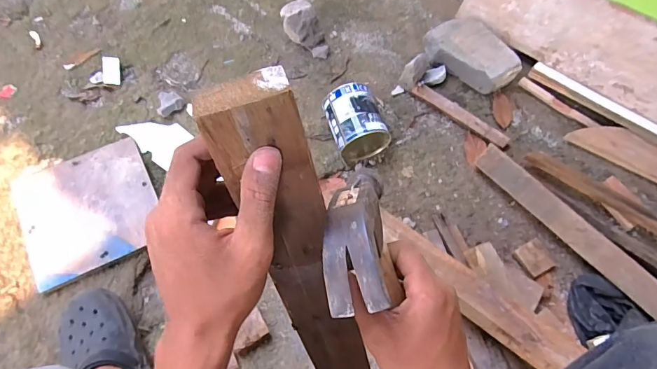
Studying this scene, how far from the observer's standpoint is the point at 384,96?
3.290 ft

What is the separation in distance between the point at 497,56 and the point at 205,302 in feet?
3.021

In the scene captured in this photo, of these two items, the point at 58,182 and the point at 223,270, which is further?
the point at 58,182

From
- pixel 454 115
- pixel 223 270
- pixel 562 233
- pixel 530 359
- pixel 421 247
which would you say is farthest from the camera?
pixel 454 115

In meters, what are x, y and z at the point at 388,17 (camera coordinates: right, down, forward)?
(0.156, -0.438, 1.114)

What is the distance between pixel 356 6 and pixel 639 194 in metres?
0.784

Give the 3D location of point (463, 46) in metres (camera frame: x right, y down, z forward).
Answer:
(0.304, -0.312, 0.969)

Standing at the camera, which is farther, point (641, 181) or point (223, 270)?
point (641, 181)

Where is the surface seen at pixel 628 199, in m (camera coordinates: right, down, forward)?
(0.594, 0.030, 0.869)

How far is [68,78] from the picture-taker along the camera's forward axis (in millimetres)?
995

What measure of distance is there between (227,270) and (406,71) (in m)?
0.805

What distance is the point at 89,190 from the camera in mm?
850

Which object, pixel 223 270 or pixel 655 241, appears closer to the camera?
pixel 223 270

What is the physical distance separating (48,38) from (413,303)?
1159mm

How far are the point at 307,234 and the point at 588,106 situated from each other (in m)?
0.911

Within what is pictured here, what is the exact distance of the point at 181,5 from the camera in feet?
3.624

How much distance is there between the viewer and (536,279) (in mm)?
831

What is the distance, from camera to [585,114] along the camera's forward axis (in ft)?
3.194

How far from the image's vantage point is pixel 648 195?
92.1 centimetres

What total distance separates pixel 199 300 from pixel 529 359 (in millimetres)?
596

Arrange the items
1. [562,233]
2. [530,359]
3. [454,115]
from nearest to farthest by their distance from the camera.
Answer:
[530,359]
[562,233]
[454,115]

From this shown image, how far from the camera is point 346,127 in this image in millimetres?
870

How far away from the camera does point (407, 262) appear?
1.070ft
